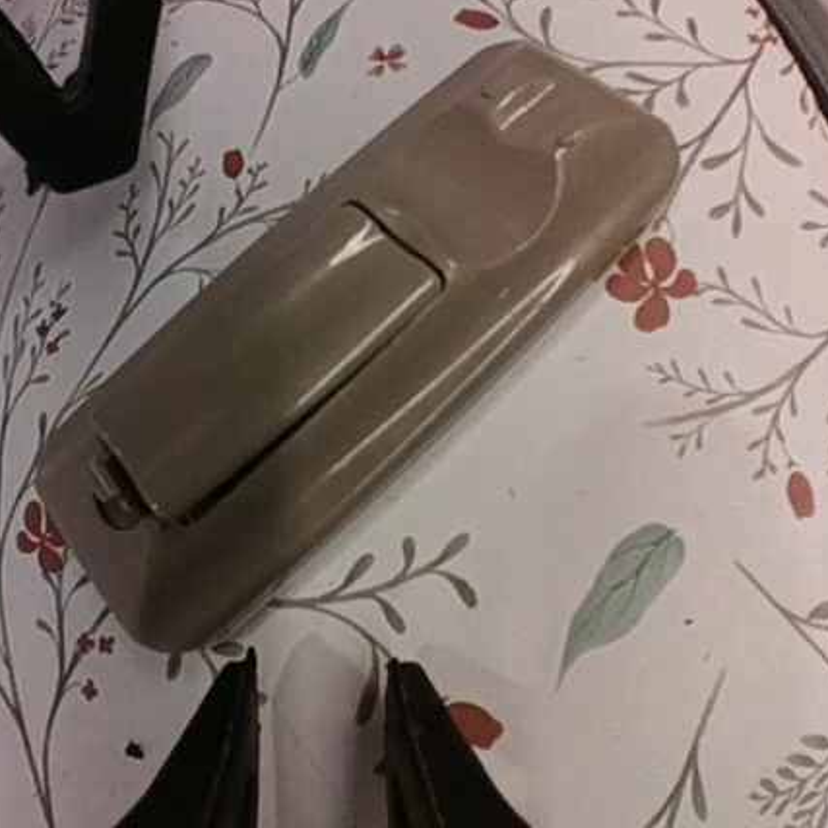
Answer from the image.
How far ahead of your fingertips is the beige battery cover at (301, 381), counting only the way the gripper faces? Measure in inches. about 1.0 inches
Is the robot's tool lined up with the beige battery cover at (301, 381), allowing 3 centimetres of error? no
